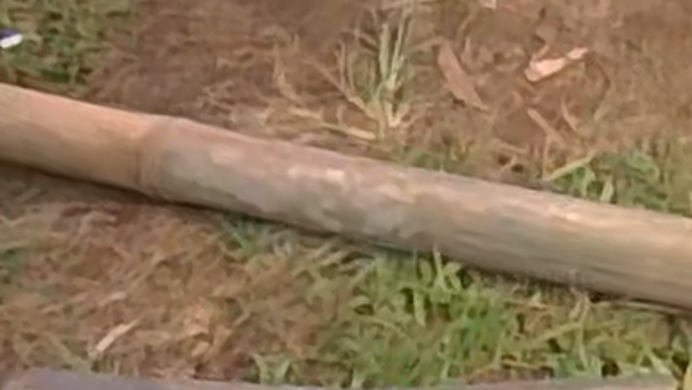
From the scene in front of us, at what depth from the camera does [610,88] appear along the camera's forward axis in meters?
1.057

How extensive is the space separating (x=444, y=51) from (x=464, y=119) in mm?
93

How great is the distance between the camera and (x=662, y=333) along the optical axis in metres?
0.877

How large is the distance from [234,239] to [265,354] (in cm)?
9.5

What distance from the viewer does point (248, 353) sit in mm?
909

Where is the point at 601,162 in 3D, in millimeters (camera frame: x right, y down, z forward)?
(193, -24, 989)

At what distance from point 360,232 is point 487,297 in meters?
0.100

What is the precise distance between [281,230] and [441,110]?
6.97 inches

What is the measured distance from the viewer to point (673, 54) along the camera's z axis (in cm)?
107.5

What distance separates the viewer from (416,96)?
3.446 ft

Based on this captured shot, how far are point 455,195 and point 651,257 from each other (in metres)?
0.138

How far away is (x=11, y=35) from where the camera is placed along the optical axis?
3.860ft

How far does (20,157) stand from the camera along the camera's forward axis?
0.997m

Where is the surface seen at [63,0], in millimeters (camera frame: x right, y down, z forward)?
(-255, -175, 1205)

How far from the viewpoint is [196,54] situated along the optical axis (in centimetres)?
113.4

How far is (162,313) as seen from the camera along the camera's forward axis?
95.1 centimetres

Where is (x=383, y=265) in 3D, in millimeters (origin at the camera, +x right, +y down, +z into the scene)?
(27, 50, 930)
